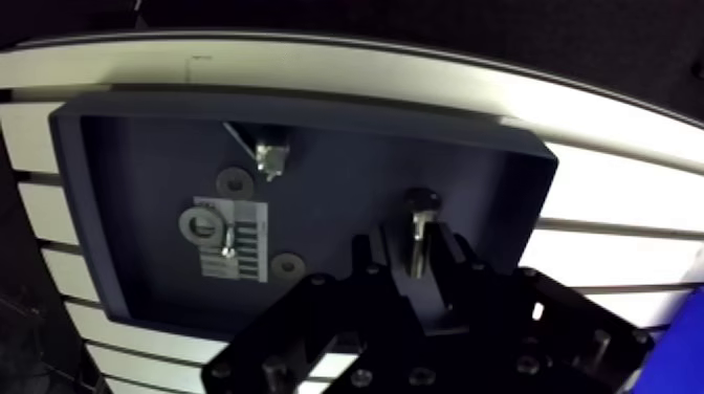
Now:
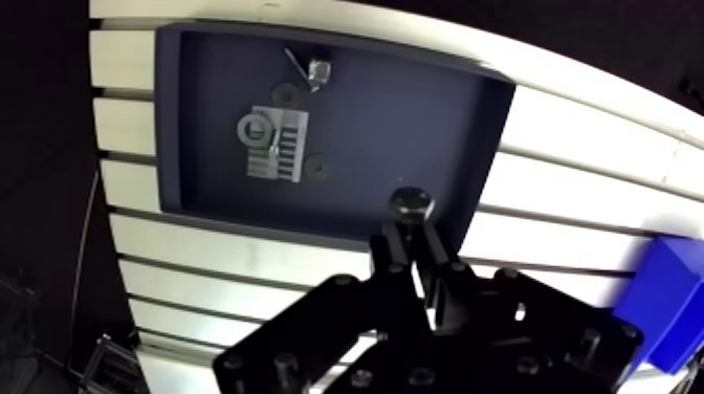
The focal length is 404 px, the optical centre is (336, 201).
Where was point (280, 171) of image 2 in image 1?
[242, 271]
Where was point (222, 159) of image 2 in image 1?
[170, 257]
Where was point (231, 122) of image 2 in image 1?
[171, 216]
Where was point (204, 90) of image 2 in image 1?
[132, 178]
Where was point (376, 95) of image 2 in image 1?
[358, 177]
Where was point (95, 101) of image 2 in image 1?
[21, 186]
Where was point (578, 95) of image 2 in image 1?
[626, 148]
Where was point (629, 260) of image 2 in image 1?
[663, 314]
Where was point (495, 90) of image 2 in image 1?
[526, 164]
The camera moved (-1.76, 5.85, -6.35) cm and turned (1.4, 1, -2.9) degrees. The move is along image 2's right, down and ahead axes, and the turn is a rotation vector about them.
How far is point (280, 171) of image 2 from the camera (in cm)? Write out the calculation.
Same point in image 1: (242, 271)
Lens distortion: small
Without the rotation = (242, 271) rotated by (-1.4, -1, 2.9) degrees = (230, 276)
Disparity in y = 276 - 171 = 105 px
Pixels from centre = 276 - 201 = 75 px
Depth = (focal length * move down - pixels from centre * move ahead) / disparity = (404 * 5.85 - 75 * (-6.35)) / 105 = (2363.4 - (-476.25)) / 105 = 2839.65 / 105 = 27.0 cm
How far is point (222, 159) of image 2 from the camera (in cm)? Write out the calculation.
Same point in image 1: (170, 257)
Lens distortion: too large to triangulate
Estimated depth ~ 26.4 cm
